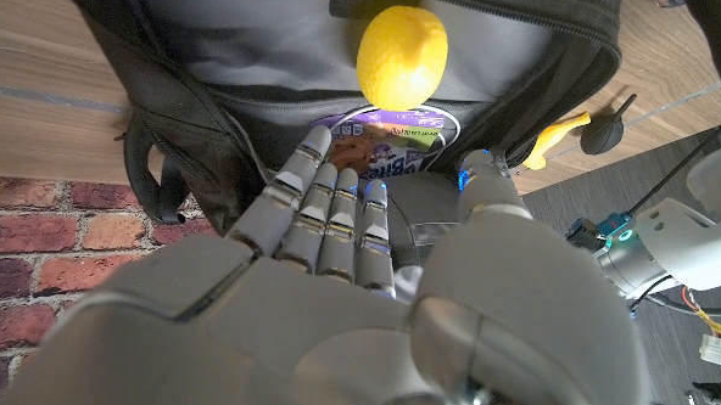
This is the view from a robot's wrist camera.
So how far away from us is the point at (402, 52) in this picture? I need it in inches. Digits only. 6.4
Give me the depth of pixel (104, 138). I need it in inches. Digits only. 15.0
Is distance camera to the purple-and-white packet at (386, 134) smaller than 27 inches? Yes
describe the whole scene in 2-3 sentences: A grey robotic hand with jointed fingers is in front of an open black backpack on a wooden surface, with a lemon and a purple packet at the bag. A yellow object and a dark rounded object lie to the right of the bag. Red brick shows on the left, and part of a white robot arm with cables is on the right.
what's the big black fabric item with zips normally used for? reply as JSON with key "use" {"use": "carrying personal belongings"}
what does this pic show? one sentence A grey robot hand reaches toward an open black backpack with a lemon and a purple snack packet at it.
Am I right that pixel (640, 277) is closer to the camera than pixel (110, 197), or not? Yes
